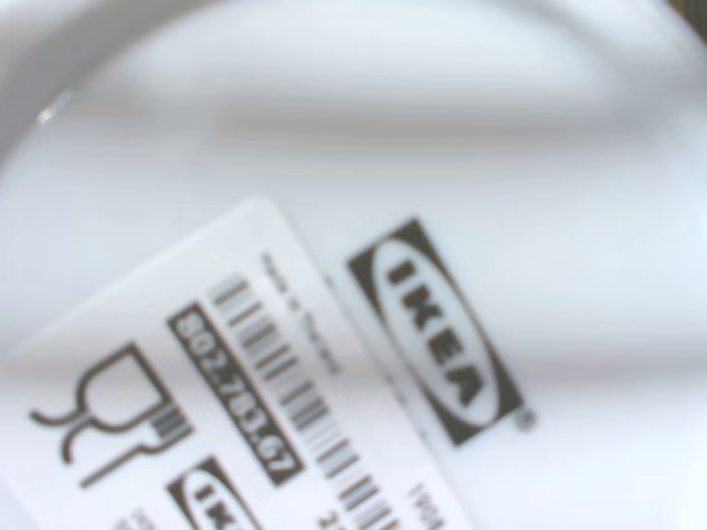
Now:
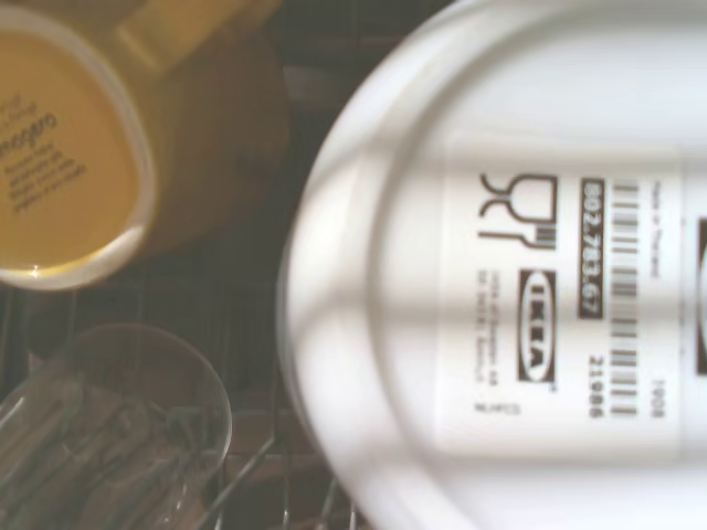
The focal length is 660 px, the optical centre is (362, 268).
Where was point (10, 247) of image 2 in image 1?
out of view
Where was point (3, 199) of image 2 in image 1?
out of view
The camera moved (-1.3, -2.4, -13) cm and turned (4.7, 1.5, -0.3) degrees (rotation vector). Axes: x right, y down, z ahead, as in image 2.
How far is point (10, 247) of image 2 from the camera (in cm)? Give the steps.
Match in image 1: out of view, so can't triangulate
Depth by eye: about 21.9 cm
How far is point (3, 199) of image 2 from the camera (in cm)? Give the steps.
Match in image 1: out of view, so can't triangulate
Depth by eye: about 21.6 cm
